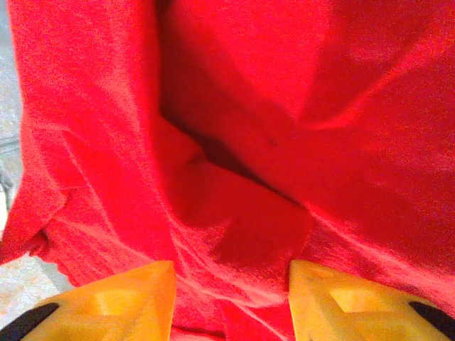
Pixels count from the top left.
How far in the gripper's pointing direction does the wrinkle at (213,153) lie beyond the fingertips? 1.1 inches.
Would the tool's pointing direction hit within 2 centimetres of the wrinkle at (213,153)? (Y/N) N.
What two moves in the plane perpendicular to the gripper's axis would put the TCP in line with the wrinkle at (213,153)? Left: 0.3 inches, then up: 1.3 inches.
